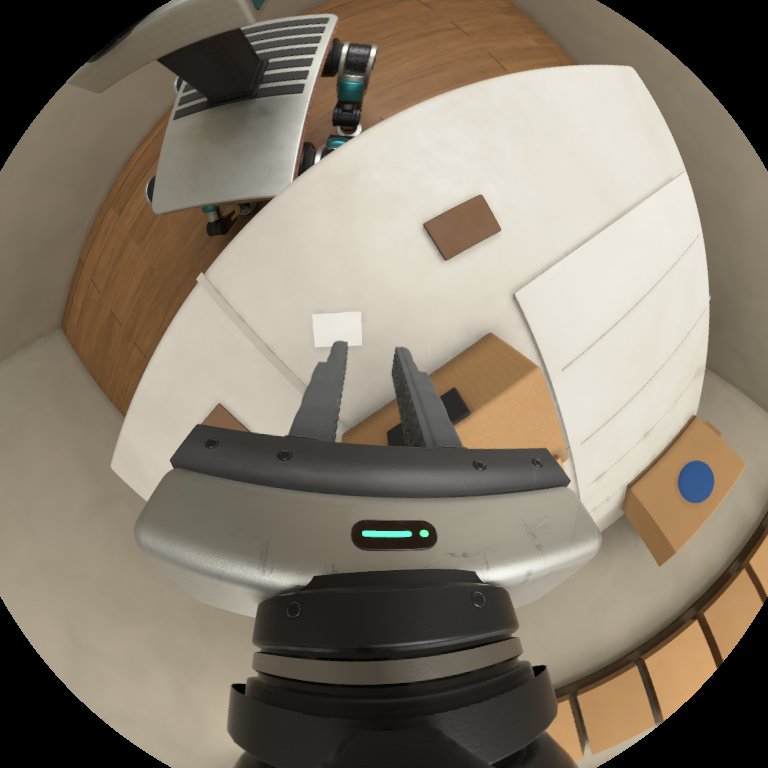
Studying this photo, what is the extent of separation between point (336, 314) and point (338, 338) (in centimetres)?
3.5

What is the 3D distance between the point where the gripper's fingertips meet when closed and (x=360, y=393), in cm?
21.2

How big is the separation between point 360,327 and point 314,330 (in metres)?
0.065

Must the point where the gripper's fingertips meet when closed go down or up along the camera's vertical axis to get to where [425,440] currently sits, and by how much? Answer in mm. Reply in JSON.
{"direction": "down", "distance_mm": 43}

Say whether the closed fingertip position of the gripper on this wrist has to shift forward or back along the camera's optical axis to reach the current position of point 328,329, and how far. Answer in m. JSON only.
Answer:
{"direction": "forward", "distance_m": 0.154}

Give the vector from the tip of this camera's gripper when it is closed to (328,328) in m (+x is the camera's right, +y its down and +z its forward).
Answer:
(-0.067, -0.057, 0.153)

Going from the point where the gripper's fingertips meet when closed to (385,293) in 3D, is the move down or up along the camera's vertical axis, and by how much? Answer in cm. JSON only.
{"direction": "up", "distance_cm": 10.3}

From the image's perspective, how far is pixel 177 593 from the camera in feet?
2.812

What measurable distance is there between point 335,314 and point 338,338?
3.5 centimetres

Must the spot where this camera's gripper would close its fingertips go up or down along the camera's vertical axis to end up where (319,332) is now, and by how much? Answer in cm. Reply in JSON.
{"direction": "up", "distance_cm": 5.2}

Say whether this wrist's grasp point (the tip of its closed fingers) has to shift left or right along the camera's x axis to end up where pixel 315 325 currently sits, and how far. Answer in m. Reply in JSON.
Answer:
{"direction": "left", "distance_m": 0.085}

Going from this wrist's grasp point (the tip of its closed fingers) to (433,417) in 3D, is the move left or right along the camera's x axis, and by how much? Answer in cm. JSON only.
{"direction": "right", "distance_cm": 3.3}

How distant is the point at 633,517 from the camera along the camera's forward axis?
2.216 feet

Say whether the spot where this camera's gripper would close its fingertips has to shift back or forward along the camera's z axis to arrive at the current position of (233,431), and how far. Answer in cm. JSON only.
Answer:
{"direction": "back", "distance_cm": 13.3}

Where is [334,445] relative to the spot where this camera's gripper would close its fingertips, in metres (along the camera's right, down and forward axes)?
(-0.004, 0.039, -0.130)

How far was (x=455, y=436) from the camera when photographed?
107 millimetres

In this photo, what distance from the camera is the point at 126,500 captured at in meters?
0.945

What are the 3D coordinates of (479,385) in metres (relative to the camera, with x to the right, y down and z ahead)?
(0.115, 0.002, 0.305)

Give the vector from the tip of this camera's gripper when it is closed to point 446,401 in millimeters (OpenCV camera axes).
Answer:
(87, 42, 108)

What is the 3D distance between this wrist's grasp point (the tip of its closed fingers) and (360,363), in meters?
0.186
